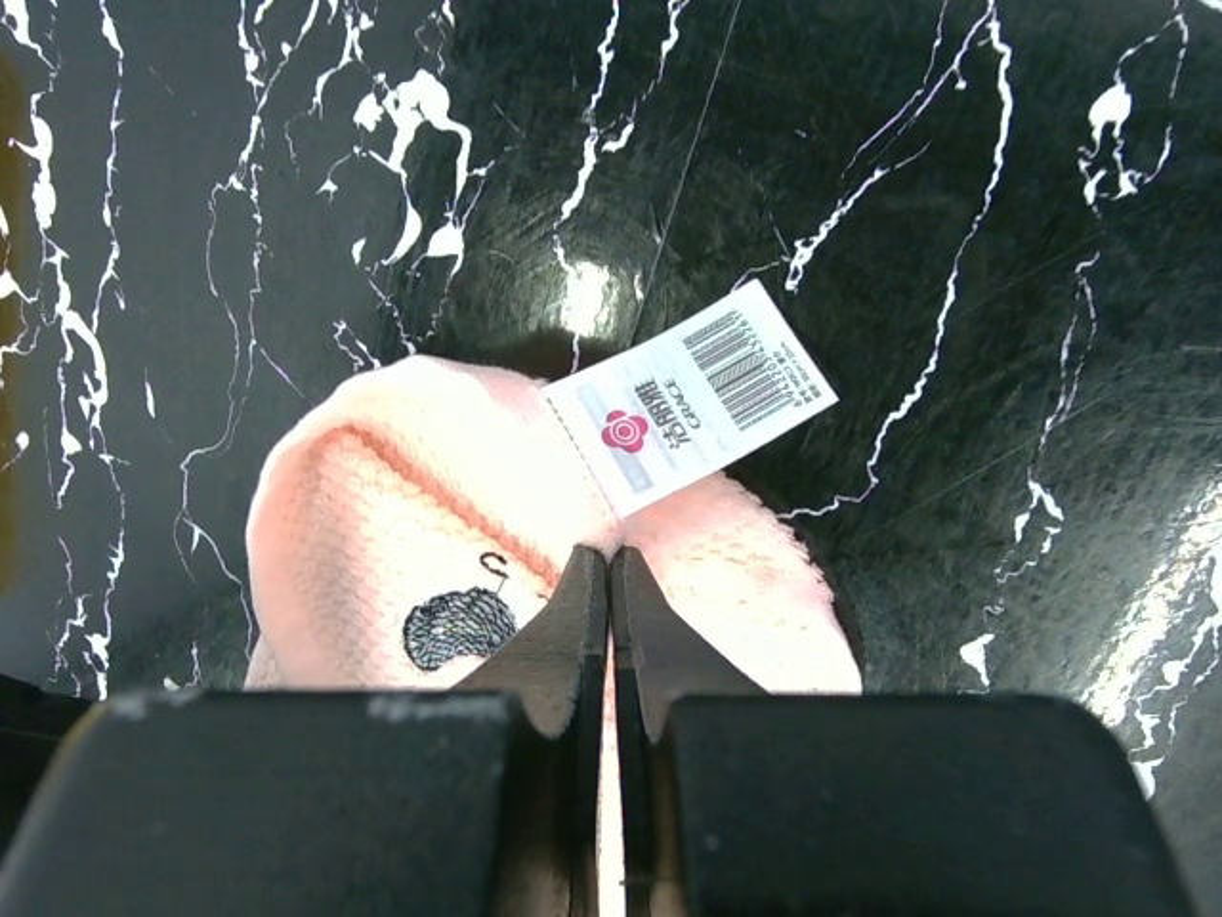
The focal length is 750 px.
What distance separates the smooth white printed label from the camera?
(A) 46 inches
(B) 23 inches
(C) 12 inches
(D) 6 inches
D
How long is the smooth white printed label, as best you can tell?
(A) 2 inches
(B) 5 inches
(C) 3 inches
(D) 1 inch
A
